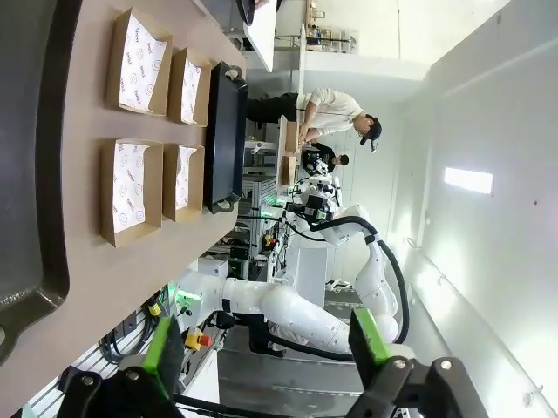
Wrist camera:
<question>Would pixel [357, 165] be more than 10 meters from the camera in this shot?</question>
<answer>No.</answer>
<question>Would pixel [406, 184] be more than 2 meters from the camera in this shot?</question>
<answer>Yes.</answer>
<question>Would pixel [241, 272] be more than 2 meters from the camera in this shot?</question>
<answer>Yes.</answer>
